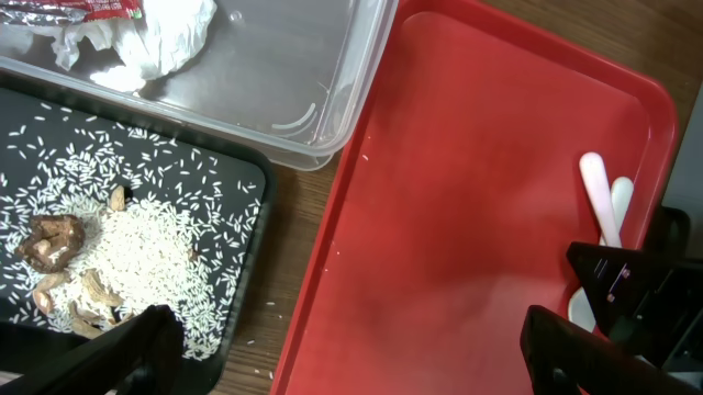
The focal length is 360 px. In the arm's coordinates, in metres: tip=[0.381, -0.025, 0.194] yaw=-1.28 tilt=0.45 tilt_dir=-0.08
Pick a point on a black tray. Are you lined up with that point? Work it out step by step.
Black tray: at (30, 345)
Where the gripper would land: (310, 228)
Offset right in the picture ≈ -0.203 m
Offset up in the picture ≈ -0.080 m
Picture right, in the arm's axes = (cos(yaw), sin(yaw)) = (cos(-1.28), sin(-1.28)) = (0.287, -0.958)
Picture up, in the arm's axes = (-sin(yaw), cos(yaw)) = (0.958, 0.287)
Move = offset right × picture right + offset up × picture up = -0.203 × (0.287, -0.958) + (-0.080) × (0.958, 0.287) = (-0.135, 0.172) m
New position = tip + move = (0.381, -0.025) + (-0.135, 0.172) = (0.246, 0.147) m
Length of the move = √((-0.135)² + 0.172²) = 0.219 m
Lined up (within 0.02 m)? 0.219 ≥ 0.02, so no
